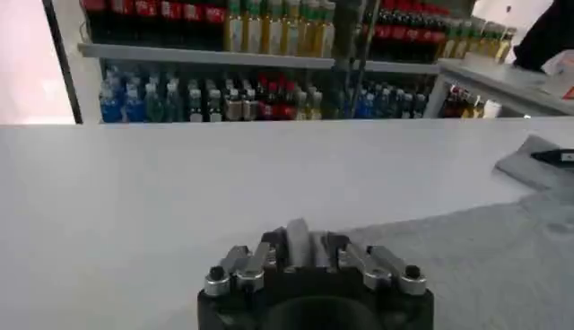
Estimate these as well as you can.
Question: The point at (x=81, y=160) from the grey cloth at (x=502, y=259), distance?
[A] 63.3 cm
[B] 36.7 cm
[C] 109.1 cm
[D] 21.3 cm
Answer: B

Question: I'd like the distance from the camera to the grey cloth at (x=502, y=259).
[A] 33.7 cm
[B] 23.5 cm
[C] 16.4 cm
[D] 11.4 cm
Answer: B

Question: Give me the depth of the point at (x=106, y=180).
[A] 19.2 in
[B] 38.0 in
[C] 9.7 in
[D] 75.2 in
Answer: C

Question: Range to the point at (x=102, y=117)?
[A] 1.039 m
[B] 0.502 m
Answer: A

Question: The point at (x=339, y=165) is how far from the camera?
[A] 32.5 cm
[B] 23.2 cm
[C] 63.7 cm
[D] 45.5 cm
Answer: A

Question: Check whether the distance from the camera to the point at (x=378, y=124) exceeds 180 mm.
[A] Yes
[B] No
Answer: A

